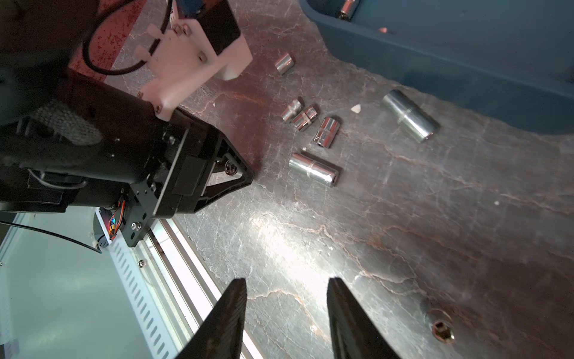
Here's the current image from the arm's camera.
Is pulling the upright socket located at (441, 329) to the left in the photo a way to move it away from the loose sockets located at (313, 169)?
no
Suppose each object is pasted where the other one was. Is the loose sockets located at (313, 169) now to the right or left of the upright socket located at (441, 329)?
right
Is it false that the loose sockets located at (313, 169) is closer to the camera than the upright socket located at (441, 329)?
yes
